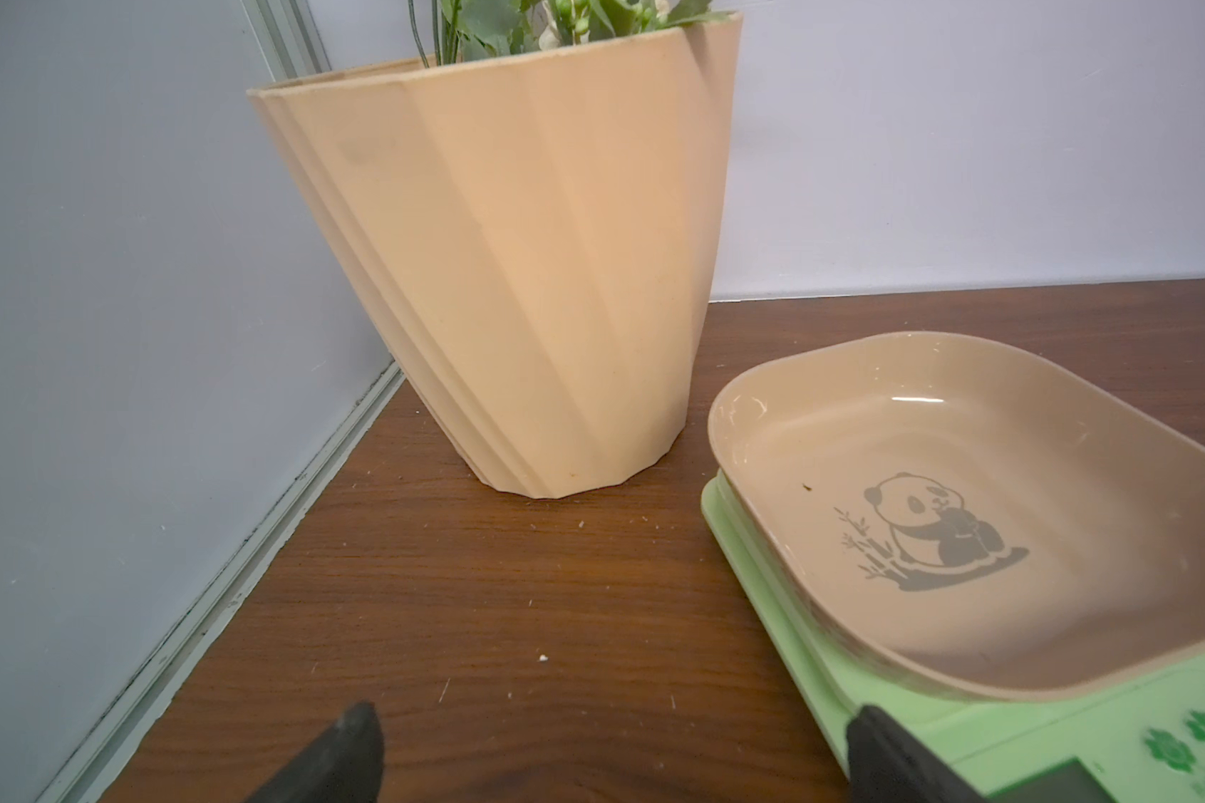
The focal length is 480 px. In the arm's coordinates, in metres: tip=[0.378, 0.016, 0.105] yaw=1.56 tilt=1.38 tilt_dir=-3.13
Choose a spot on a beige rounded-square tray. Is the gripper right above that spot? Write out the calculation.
Beige rounded-square tray: pixel (961, 511)
Spot straight below the gripper: below the image
Error right in the image ≈ 0.133 m
Error up in the image ≈ 0.088 m
Image right, in the arm's axes = (cos(yaw), sin(yaw)) = (cos(1.56), sin(1.56)) = (0.011, 1.000)
Image up, in the arm's axes = (-sin(yaw), cos(yaw)) = (-1.000, 0.011)
Move = error right · image right + error up · image up = 0.133 · (0.011, 1.000) + 0.088 · (-1.000, 0.011) = (-0.087, 0.134) m
New position = tip + move = (0.378, 0.016) + (-0.087, 0.134) = (0.291, 0.150) m
Distance to move = √((-0.087)² + 0.134²) = 0.160 m
Lined up (within 0.02 m)? 0.160 ≥ 0.02, so no
